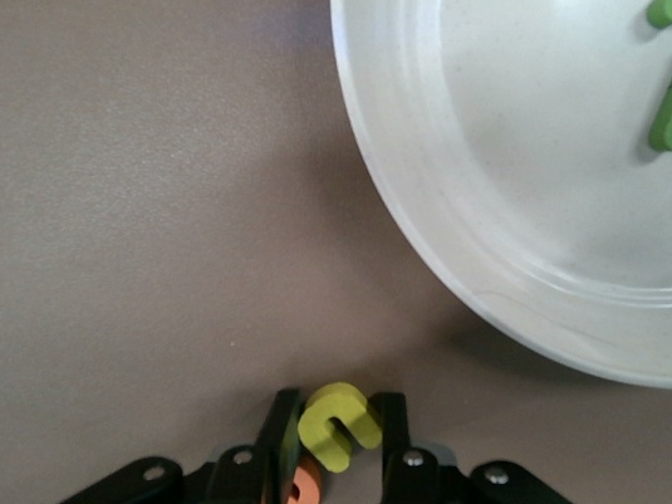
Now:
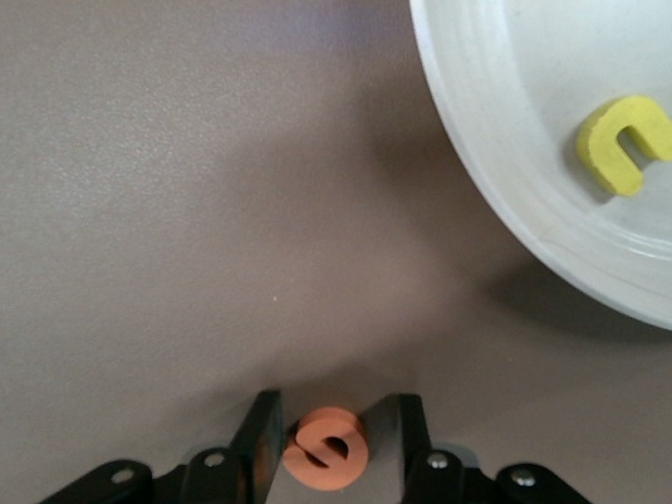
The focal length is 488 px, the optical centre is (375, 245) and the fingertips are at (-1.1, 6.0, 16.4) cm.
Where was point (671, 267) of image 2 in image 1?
[621, 312]
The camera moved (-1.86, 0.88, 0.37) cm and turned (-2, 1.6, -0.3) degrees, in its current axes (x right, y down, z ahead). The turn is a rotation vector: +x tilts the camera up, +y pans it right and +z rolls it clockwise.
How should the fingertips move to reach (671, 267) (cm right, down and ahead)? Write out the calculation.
In image 1: (621, 312)
Lens distortion: small
Corrected for the turn = (621, 312) rotated by (2, -1.6, 0.3) degrees = (603, 295)
Parallax in x = 603 − 671 = -68 px
Pixels from centre = 603 − 375 = 228 px
Depth = (focal length × move right − pixels from centre × move ahead) ÷ parallax = (488 × (-1.86) − 228 × 0.37) ÷ (-68) = (-907.68 − 84.36) ÷ (-68) = -992.04 ÷ (-68) = 14.6 cm
Right of the camera ≈ 9.0 cm
Down from the camera ≈ 0.6 cm
Offset = (right, down, depth) − fingertips = (9.0, 0.6, 14.6) − (-1.1, 6.0, 16.4) = (10.1, -5.4, -1.8) cm
Is that point where the fingertips would close? no
